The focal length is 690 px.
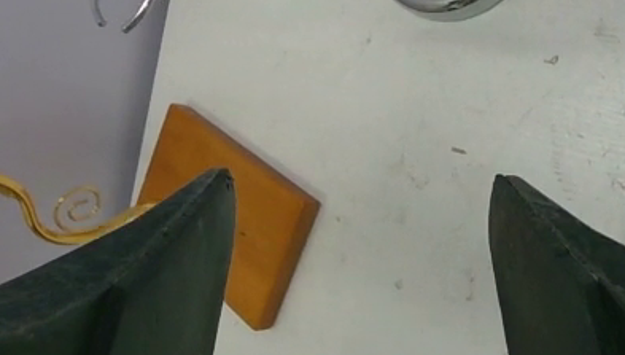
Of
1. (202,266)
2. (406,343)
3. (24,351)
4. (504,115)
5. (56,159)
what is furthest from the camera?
(56,159)

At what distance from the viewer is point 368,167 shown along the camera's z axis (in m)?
0.54

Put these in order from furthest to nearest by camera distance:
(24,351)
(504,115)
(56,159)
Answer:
(56,159) > (504,115) > (24,351)

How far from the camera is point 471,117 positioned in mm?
480

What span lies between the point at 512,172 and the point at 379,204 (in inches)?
4.56

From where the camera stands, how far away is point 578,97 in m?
0.42

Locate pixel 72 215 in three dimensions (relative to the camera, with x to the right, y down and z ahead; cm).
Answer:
(-24.5, 3.7, 74.5)

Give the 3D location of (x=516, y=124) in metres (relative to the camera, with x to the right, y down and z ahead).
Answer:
(0.138, -0.035, 0.456)

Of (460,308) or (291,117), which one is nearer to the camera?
(460,308)

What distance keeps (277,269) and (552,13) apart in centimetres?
30.0

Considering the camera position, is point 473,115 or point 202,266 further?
point 473,115

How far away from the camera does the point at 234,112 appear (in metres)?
0.66

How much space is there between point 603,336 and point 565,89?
385 mm

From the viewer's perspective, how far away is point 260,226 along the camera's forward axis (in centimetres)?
60.0

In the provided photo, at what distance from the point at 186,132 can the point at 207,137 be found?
34 mm

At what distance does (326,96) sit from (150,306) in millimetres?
489

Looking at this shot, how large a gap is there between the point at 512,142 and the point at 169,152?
368 millimetres

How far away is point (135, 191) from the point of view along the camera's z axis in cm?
76.7

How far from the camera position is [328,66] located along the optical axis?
577 mm

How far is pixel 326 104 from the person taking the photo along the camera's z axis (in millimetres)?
575

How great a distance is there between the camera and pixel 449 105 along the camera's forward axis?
493 mm

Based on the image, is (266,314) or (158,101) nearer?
(266,314)

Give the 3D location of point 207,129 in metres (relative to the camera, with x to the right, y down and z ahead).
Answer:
(-0.097, -0.046, 0.661)
